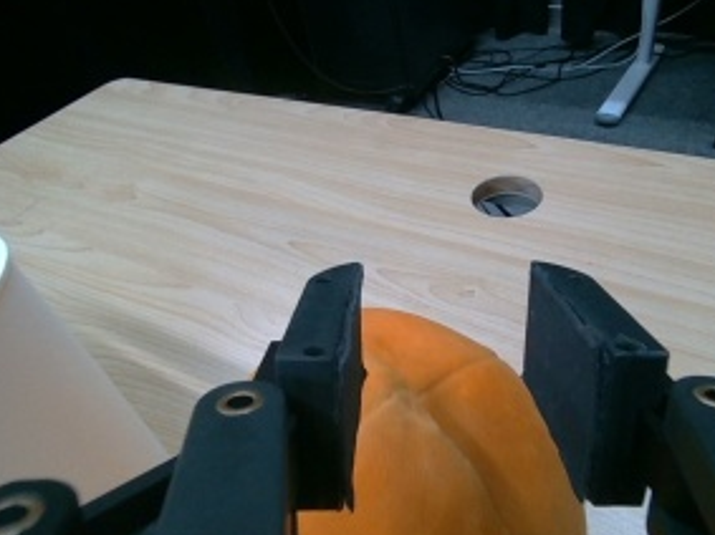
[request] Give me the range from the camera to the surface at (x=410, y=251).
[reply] 36.4 centimeters from the camera.
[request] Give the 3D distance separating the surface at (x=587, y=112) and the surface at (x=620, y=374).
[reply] I get 173.5 centimeters.
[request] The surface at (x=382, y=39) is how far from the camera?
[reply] Roughly 161.0 centimeters.
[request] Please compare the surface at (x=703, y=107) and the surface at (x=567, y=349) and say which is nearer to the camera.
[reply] Closer: the surface at (x=567, y=349)
